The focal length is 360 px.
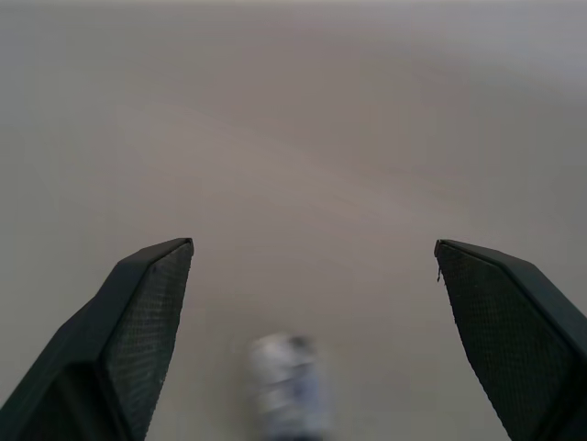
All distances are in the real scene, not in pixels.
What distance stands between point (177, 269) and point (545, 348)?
0.251 ft

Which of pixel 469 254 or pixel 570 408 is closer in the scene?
pixel 570 408

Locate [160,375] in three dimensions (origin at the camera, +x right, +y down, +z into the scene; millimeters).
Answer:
(-28, 32, 75)

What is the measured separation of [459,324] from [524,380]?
0.074ft

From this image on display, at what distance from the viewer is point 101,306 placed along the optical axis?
6.3 centimetres

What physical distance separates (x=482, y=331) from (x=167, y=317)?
0.070 meters

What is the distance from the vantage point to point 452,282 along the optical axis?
3.57 inches

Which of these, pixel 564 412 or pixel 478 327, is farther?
pixel 478 327

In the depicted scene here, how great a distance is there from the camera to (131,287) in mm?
67

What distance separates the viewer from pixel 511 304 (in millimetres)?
69

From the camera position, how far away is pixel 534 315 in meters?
0.063

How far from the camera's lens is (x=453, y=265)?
91 millimetres

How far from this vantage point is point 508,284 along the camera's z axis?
0.070 meters

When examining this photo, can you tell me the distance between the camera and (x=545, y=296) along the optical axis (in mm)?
65

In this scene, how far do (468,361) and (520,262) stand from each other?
0.026 metres

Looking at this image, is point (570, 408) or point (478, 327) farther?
point (478, 327)

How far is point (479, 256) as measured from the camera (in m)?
0.081

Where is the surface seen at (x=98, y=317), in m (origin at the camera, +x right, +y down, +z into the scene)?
(-0.033, 0.016, 0.061)

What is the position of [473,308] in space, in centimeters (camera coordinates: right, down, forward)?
(4.1, 2.0, 8.2)

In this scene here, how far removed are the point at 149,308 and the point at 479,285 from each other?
0.070 m
